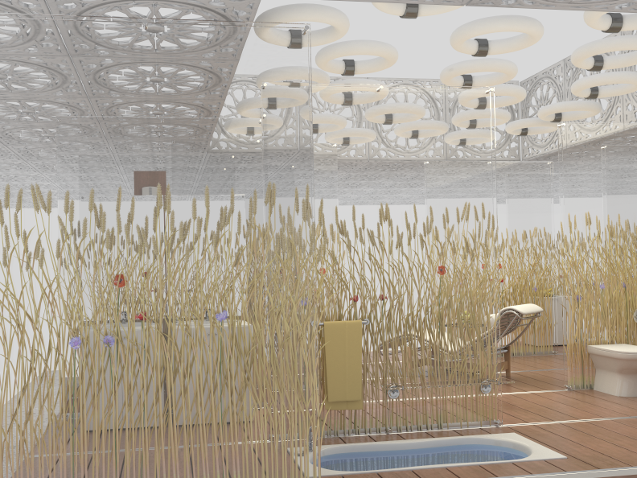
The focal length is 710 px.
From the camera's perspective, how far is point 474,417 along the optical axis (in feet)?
17.8

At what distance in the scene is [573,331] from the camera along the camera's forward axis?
23.0 feet

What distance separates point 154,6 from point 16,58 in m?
0.90

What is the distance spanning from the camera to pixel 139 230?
12.3 ft

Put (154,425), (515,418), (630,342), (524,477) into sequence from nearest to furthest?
(154,425) < (524,477) < (515,418) < (630,342)

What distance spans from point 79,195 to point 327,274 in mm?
2093

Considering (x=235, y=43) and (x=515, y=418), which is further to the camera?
(x=515, y=418)

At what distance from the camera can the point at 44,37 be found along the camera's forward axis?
369 cm

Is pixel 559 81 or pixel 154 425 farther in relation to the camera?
pixel 559 81

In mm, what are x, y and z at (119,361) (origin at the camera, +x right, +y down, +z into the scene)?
(-1050, 647, 3700)

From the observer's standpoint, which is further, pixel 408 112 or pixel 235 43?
pixel 408 112

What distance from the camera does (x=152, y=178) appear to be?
378 cm

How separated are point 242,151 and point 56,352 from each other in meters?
1.44

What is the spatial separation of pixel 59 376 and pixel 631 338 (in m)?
5.66

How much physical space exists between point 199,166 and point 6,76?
3.54 ft

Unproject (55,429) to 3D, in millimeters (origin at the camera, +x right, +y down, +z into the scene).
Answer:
(-1367, 987, 3616)

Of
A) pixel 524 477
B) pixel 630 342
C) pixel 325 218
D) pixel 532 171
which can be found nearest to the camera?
pixel 524 477

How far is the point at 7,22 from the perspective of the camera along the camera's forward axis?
3658mm

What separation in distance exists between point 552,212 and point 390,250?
203 inches

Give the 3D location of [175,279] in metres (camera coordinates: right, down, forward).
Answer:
(-0.76, 0.22, 3.78)

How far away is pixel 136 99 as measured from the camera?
149 inches

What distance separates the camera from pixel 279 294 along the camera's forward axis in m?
3.90

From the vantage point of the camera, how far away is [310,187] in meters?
3.96
